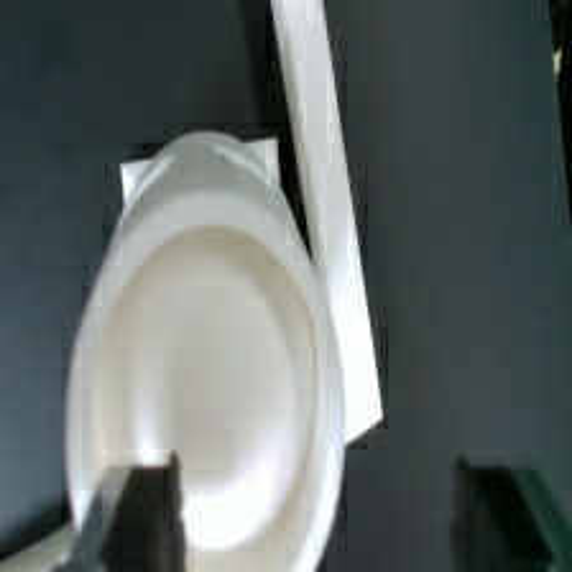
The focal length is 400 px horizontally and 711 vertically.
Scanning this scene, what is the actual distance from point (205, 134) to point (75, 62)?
7.1 cm

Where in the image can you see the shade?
(205, 346)

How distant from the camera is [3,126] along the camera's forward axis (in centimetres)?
21.0

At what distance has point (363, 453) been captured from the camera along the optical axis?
0.26m

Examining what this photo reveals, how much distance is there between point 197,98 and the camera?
0.23 metres

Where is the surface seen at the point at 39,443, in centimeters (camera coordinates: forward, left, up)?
(22.4, 13.8, -5.0)

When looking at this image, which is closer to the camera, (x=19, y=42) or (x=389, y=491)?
(x=19, y=42)

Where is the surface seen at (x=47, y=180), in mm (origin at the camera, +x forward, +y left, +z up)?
(216, 129, 30)

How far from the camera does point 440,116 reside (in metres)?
0.26

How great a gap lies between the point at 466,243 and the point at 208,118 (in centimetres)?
17.0

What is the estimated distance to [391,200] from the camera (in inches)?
9.99

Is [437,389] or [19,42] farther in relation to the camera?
[437,389]

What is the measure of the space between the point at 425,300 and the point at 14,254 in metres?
0.24

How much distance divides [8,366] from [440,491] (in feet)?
0.87

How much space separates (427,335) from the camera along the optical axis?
0.26 m

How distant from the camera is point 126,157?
0.22 m

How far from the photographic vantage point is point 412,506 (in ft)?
0.89
